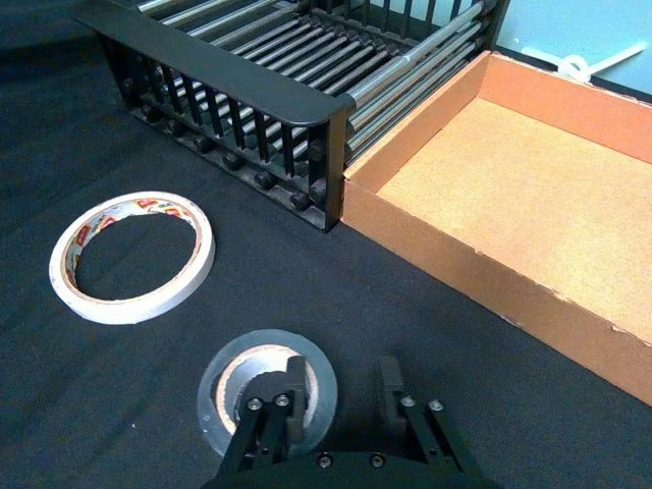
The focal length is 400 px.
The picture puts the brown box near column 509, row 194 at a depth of 280 millimeters.
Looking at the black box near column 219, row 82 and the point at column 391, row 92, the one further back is the point at column 391, row 92.
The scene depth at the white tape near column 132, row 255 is 246 millimeters.
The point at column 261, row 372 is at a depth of 199 millimeters.
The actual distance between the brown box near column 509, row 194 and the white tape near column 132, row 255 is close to 254 millimeters.
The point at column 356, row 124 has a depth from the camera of 227 millimeters.
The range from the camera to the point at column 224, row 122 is 299 millimeters.
